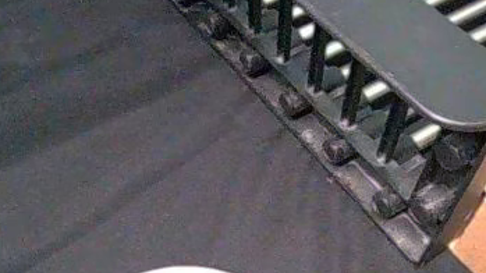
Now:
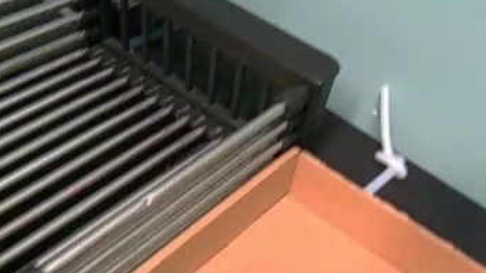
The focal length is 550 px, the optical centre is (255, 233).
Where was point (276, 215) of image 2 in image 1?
out of view
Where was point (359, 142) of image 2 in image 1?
out of view
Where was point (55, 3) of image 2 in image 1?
out of view
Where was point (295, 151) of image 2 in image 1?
out of view
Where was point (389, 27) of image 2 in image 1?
out of view
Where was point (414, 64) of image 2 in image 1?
out of view
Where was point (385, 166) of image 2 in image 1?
out of view
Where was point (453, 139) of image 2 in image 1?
out of view
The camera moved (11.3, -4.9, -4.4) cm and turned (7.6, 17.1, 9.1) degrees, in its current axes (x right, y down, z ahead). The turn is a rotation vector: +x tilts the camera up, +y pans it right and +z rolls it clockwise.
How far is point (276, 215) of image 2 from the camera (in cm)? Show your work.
Same point in image 1: out of view, so can't triangulate
Estimated depth ≈ 36.9 cm
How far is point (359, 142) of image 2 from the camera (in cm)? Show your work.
Same point in image 1: out of view, so can't triangulate
Estimated depth ≈ 42.7 cm
